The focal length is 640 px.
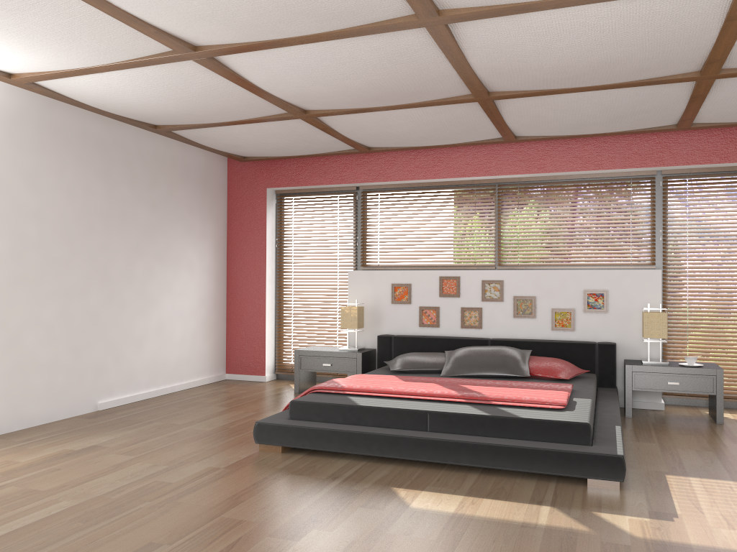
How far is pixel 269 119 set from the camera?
504 centimetres

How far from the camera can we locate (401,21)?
315cm

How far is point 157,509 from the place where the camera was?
3001mm

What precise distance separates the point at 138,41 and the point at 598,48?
2.46 metres

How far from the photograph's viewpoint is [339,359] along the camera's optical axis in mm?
6024

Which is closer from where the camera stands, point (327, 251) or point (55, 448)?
point (55, 448)

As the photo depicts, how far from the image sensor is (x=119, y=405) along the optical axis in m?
5.50

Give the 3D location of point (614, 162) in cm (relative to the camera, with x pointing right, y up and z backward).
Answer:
(220, 102, -570)

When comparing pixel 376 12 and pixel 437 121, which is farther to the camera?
pixel 437 121

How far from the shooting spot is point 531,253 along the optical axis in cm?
612

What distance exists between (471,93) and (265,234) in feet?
10.8

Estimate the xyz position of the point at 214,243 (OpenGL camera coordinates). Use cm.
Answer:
(-166, 35, -688)

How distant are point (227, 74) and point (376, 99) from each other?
103cm

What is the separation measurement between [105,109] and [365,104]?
1958 millimetres

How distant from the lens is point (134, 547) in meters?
2.57

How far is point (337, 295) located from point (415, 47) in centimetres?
373

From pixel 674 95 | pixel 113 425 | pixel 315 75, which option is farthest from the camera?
pixel 113 425

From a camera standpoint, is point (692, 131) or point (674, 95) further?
point (692, 131)

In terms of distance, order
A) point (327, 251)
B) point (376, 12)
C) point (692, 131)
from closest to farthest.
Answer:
point (376, 12)
point (692, 131)
point (327, 251)

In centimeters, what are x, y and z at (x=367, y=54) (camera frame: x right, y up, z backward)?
(-1, 124, -356)

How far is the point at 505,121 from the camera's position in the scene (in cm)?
507

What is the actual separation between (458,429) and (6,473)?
2556 mm

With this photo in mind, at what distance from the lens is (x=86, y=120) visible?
17.0 feet
